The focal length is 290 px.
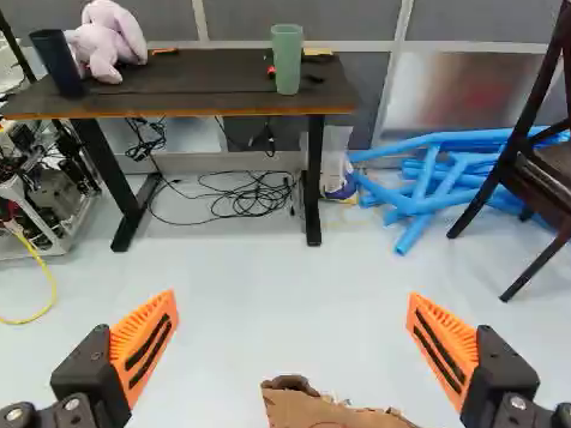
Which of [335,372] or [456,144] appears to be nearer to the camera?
[335,372]

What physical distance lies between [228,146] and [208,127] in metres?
0.143

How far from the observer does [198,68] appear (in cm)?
110.9

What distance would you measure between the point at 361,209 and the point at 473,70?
32.89 inches

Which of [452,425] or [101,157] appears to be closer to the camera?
[452,425]

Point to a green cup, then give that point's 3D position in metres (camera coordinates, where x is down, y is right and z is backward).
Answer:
(287, 56), at (-0.439, 0.007, -0.847)

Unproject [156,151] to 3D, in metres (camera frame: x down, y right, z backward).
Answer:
(-0.339, -0.710, -1.637)

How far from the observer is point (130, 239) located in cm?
131.9

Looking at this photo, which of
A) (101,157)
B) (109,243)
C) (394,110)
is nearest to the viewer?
(101,157)

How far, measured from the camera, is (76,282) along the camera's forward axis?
1156 mm

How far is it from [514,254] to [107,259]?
179.6cm

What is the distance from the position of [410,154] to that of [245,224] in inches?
39.76

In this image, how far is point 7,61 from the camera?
1089mm

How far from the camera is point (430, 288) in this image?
1.116m

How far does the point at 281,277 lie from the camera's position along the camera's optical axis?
1.163 m

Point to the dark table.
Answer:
[198,82]

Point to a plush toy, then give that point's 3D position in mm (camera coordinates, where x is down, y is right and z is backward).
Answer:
[104,41], at (-545, -571, -961)

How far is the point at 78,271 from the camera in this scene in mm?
1197

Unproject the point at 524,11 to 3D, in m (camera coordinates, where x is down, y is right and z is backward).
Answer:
(-0.865, 1.022, -1.236)

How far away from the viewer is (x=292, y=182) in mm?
1620
